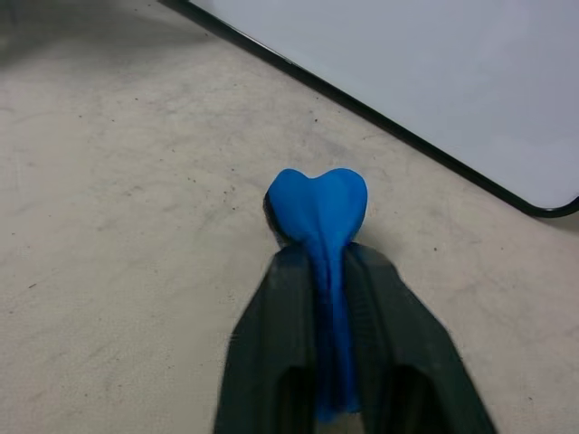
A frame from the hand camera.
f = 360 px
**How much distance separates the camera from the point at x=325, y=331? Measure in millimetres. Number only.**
81

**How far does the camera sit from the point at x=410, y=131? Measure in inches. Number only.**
6.7

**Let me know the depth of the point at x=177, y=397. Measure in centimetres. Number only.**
9.1

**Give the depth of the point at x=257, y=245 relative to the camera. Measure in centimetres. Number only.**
12.3

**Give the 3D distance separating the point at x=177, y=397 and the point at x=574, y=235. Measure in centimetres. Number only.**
16.9

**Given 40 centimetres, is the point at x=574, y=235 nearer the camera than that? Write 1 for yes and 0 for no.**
1

